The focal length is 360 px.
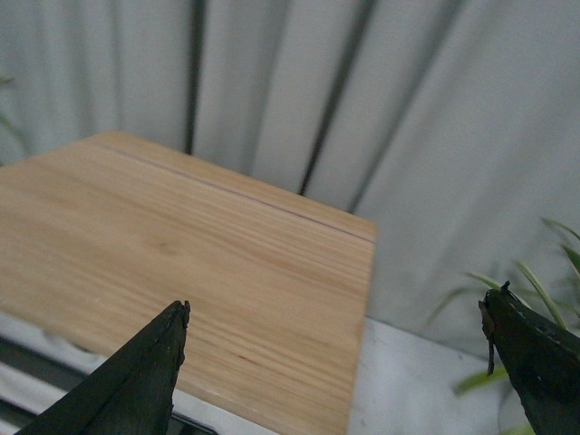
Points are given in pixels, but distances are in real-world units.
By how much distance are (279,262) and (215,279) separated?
0.202 feet

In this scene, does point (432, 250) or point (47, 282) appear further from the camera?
point (432, 250)

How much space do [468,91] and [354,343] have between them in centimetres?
28.1

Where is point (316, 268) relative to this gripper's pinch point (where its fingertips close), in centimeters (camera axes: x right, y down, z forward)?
(1.5, 1.9, 21.8)

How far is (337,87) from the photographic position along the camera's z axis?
402mm

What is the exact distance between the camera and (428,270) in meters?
0.495

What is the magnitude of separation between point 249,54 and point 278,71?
0.144 feet

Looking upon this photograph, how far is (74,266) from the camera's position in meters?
0.251

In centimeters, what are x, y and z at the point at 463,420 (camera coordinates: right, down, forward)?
(22.7, 26.2, 46.9)

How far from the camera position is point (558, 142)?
0.367 meters

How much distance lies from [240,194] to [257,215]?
0.139ft

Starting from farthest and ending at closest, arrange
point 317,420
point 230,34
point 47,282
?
point 230,34 > point 47,282 > point 317,420

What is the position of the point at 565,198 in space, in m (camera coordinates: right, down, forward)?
(0.303, -0.026, 0.393)

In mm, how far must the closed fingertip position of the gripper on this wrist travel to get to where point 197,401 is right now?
150

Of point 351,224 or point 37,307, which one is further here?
point 351,224

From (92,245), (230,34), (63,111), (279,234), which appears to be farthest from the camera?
(63,111)

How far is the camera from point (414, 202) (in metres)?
0.447

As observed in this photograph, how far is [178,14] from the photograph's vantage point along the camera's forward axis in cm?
40.4

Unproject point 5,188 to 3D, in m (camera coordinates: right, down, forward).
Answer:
(-0.243, -0.029, 0.305)

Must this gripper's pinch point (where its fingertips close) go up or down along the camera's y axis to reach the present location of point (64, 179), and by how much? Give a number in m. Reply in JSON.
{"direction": "up", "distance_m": 0.062}

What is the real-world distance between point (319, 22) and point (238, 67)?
109mm

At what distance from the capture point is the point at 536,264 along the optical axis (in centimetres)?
44.4

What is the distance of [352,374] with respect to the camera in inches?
9.18

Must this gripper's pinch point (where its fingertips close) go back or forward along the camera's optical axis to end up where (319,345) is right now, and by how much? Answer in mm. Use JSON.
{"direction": "forward", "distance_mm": 146}

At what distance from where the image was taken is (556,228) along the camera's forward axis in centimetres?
41.4

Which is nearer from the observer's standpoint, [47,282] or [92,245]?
[47,282]

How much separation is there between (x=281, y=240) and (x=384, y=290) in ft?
0.858
